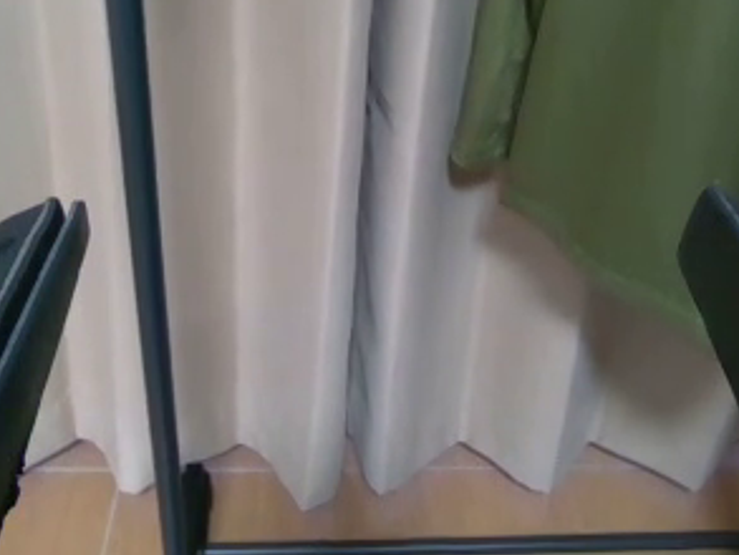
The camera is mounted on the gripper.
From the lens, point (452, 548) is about 0.928 m away.
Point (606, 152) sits 0.629 m from the camera.
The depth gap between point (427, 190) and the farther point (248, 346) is 0.165 m.
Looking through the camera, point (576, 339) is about 0.837 m away.
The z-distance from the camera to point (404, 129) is 0.692 m.
